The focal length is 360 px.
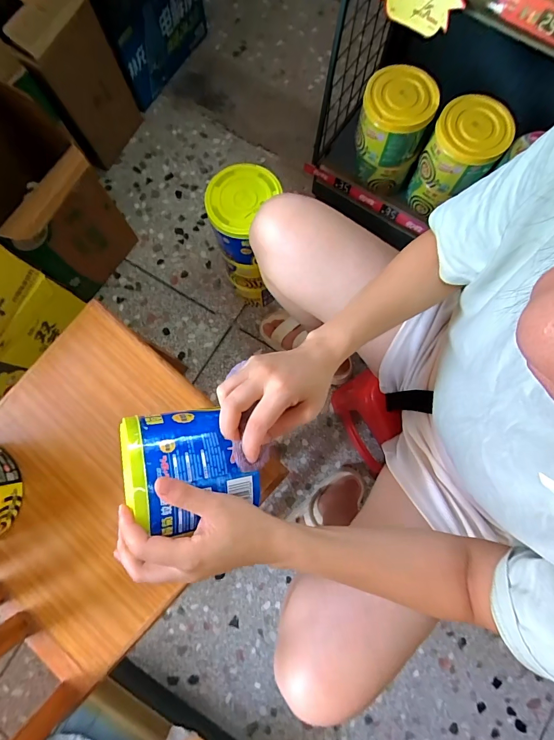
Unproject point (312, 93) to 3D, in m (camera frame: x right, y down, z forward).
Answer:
(0.105, -0.822, 1.081)

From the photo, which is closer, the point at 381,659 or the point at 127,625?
the point at 381,659

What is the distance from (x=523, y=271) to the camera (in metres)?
0.296

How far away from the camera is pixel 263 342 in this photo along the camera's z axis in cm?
93.2

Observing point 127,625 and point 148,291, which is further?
point 148,291

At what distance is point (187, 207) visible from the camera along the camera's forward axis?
1.003 metres

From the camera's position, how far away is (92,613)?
45.0 centimetres

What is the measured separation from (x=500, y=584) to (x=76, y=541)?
1.580ft

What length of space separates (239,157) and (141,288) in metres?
0.494

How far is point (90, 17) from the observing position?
0.778 metres

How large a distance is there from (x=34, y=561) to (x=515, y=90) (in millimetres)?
1226

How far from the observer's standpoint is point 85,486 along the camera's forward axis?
0.484 meters

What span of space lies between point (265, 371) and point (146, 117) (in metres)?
1.086

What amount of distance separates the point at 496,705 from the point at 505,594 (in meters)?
0.768

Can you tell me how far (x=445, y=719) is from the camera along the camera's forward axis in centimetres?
77.0

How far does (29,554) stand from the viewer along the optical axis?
0.468m

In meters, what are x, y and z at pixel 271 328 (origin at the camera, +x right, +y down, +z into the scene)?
(-0.014, -0.104, 0.903)

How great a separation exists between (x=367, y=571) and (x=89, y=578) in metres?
0.354

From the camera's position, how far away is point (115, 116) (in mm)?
961

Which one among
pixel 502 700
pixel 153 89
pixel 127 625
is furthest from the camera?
pixel 153 89

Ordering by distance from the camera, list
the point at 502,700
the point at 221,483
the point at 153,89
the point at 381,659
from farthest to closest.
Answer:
the point at 153,89 > the point at 502,700 > the point at 381,659 > the point at 221,483

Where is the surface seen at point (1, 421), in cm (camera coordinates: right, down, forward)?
(-37.4, 7.0, 49.2)

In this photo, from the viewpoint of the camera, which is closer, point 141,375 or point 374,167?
point 141,375
